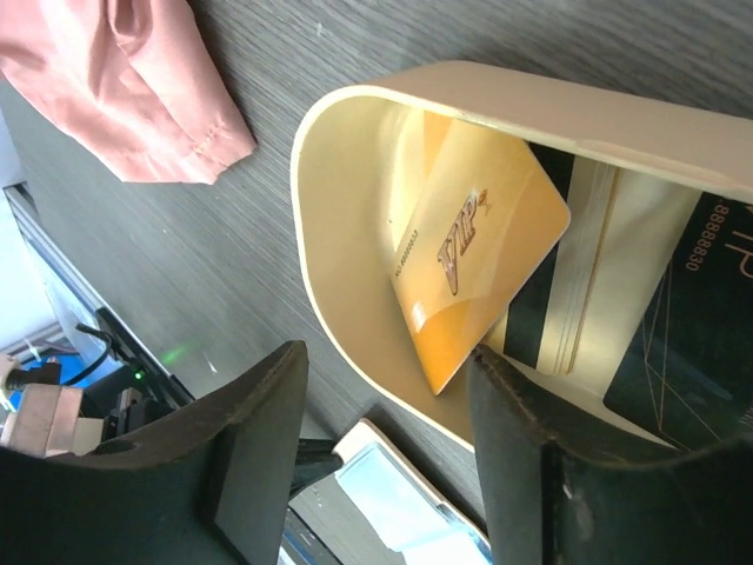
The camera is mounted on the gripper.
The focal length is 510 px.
Q: Would a hand coming straight in from the right edge of the frame pass the black card located at (x=750, y=318)'s horizontal position before reaching the striped card located at (x=544, y=318)'s?
A: Yes
Q: If this photo were rotated 180 degrees, would the striped card located at (x=544, y=318) end up right of centre?
A: No
Q: Suppose I rotate this shot 90° clockwise to make it portrait. Will the orange card located at (x=477, y=259) sit lower or higher in the frame than the black card located at (x=750, y=318)?
A: Higher
